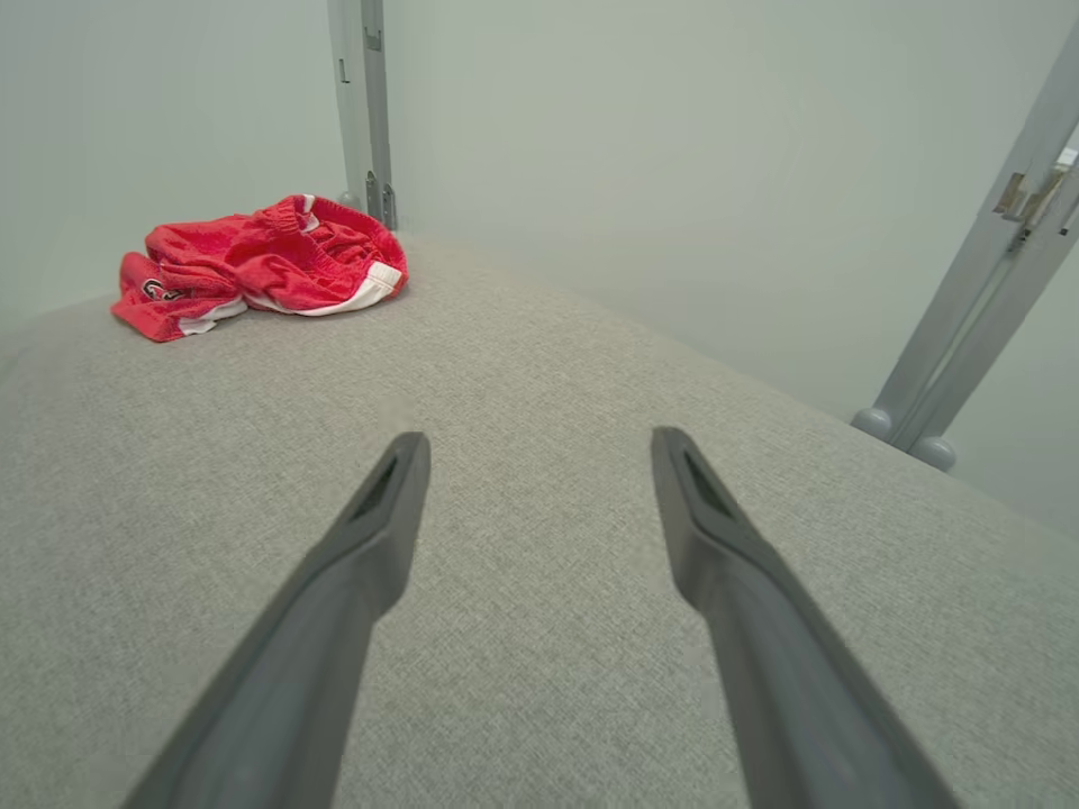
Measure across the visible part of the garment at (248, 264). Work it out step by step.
Real size ≈ 22.5 cm
Opposite edges: (121, 286), (396, 240)
Size in pixels = √((396 − 121)² + (286 − 240)²) = 279 px
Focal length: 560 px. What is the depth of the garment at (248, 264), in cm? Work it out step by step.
Depth = focal length × real size ÷ size in pixels = 560 × 22.5 ÷ 279 = 45.2 cm
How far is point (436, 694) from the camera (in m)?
0.207
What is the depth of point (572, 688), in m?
0.211
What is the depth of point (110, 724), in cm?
20.0
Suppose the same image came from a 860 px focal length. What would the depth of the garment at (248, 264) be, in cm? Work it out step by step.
Depth = focal length × real size ÷ size in pixels = 860 × 22.5 ÷ 279 = 69.4 cm
